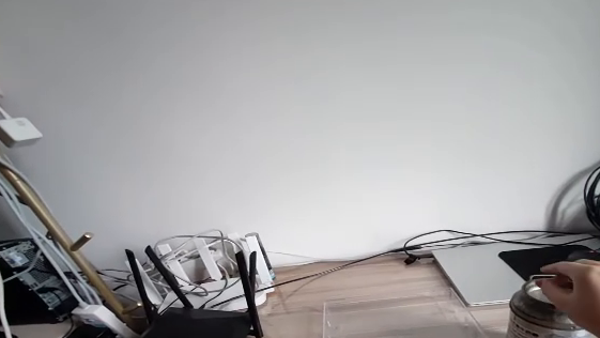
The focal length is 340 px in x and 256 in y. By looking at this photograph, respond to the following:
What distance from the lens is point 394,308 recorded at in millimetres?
549

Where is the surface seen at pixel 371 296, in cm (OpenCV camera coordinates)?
(14.3, 33.0, 60.8)

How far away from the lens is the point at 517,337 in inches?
13.67

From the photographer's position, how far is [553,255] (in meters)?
0.625

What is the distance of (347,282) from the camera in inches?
27.13

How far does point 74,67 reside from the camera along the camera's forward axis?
1.429 meters

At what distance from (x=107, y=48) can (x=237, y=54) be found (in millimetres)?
438

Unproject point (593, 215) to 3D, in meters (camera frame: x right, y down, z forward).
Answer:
(0.662, 0.131, 0.712)

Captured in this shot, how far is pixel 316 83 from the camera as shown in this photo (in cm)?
127.0

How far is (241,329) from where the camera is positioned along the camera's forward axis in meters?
0.500

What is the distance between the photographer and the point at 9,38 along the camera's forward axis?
1454 millimetres

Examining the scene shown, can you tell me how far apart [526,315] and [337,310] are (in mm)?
330

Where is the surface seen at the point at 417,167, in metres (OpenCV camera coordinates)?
(0.371, -0.001, 1.097)

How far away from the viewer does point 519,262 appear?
2.078 feet
